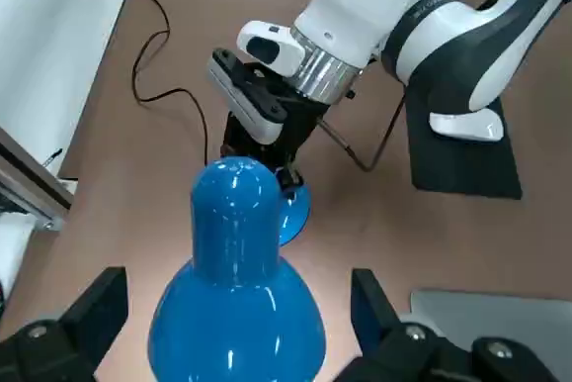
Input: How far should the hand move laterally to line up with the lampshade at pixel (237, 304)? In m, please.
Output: left by 0.002
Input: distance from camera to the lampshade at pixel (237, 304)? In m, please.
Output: 0.165
